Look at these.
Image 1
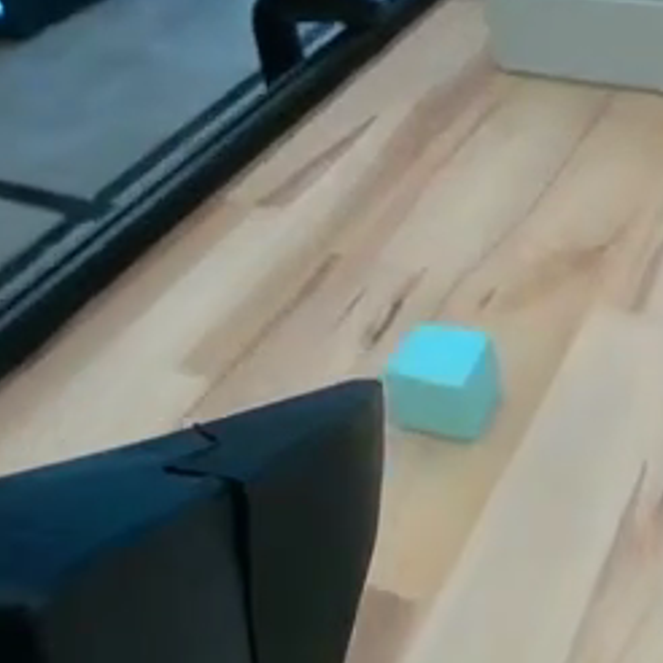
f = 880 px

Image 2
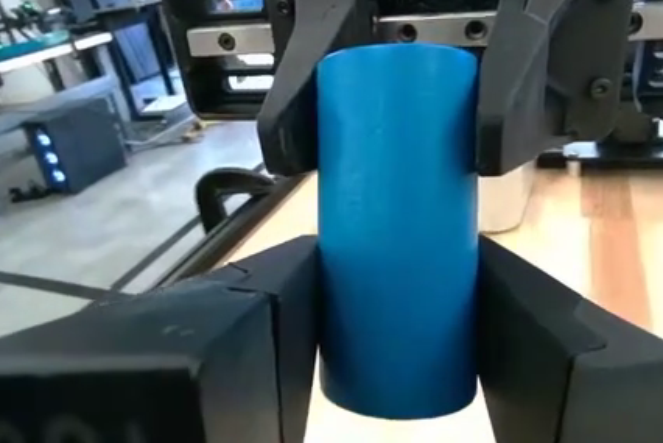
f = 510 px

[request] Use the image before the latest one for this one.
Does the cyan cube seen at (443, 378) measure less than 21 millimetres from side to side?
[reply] No.
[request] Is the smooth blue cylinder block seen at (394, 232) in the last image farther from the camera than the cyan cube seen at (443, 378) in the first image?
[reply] No.
